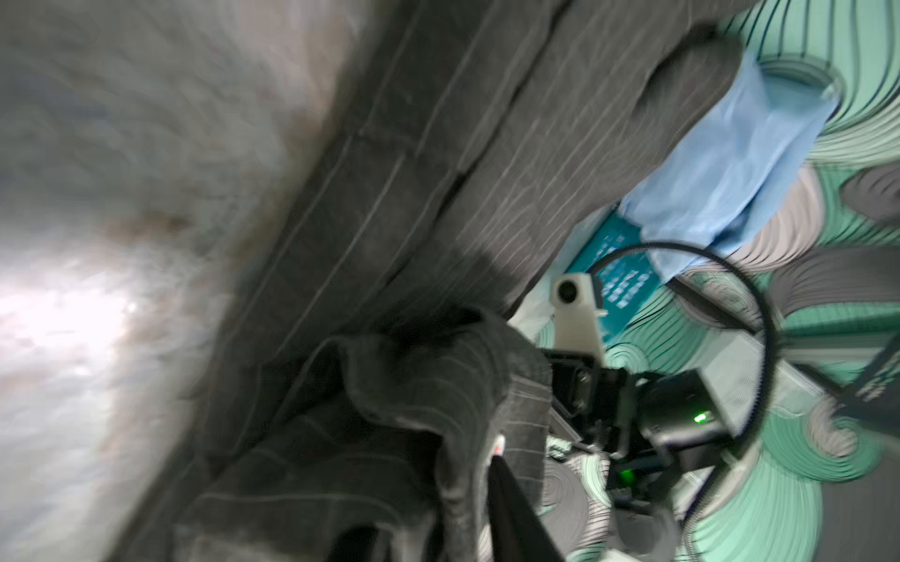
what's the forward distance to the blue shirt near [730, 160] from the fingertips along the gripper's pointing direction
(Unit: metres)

Still 0.266 metres.

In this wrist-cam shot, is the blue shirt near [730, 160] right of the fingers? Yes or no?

yes

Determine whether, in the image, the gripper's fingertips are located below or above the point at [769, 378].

The gripper's fingertips appear below the point at [769, 378] in the image.

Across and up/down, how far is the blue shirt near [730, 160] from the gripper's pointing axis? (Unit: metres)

Move the gripper 0.288 metres to the right and 0.054 metres up.

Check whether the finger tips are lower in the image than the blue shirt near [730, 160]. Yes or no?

Yes.

